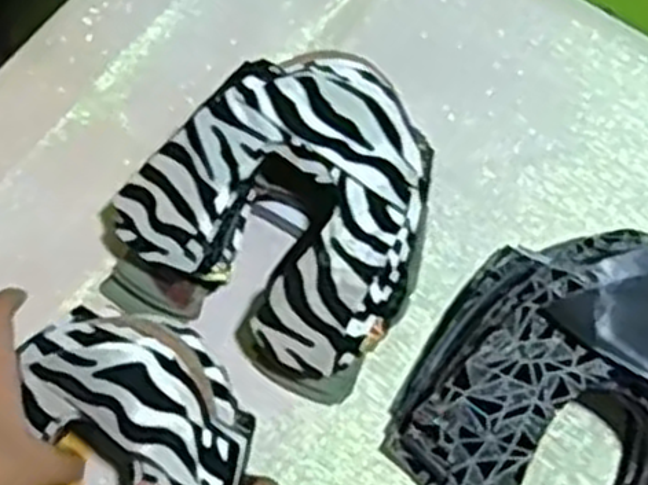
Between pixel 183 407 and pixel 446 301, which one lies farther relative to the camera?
pixel 446 301

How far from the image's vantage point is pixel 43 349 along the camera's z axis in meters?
0.513

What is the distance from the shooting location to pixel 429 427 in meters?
0.553

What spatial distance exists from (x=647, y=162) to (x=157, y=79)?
0.333 meters

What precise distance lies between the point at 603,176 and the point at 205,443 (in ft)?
1.084

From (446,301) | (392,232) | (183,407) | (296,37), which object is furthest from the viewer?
(296,37)

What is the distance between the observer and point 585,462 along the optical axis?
0.592 metres

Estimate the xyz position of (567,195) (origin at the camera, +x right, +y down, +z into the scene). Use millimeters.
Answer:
(159, -31, 662)

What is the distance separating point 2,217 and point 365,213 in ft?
0.740

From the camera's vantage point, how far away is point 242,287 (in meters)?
0.609

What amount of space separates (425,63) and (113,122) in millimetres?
221

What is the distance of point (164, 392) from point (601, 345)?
0.757ft

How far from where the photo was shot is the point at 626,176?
0.671m

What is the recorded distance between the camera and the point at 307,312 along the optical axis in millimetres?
550

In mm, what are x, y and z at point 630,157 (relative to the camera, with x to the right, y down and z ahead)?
(205, -57, 677)

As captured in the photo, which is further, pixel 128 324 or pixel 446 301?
pixel 446 301

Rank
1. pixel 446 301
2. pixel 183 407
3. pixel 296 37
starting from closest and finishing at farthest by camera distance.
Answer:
pixel 183 407 < pixel 446 301 < pixel 296 37

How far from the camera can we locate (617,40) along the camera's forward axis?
2.363 ft

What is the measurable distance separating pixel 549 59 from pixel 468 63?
0.058 meters

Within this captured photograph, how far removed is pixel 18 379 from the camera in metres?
0.504

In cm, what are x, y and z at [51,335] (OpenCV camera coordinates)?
(-14.3, 4.9, 51.4)

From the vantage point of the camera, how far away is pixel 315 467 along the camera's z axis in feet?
1.892

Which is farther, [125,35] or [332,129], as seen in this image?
[125,35]
